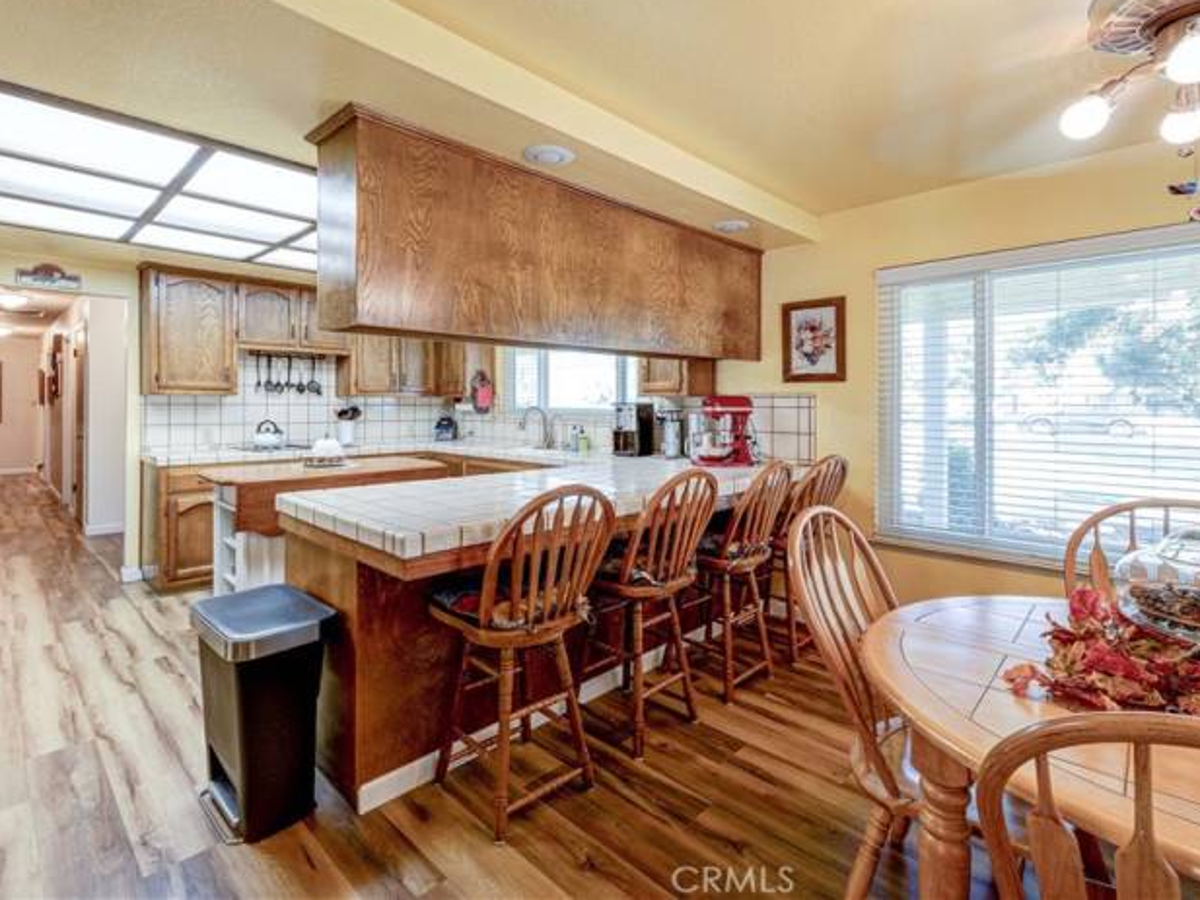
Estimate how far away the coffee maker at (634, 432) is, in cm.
408.6
